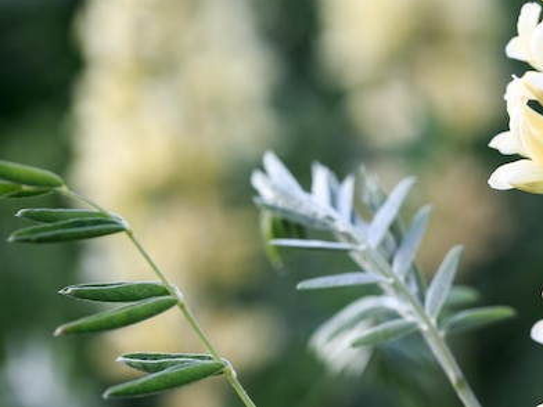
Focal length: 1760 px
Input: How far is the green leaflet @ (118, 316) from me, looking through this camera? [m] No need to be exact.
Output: 0.24 m.
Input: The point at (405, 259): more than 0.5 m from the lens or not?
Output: No.
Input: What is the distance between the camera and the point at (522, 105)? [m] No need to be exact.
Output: 0.24 m.
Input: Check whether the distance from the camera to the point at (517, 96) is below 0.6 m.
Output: Yes.
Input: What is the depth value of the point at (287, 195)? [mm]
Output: 292 mm.
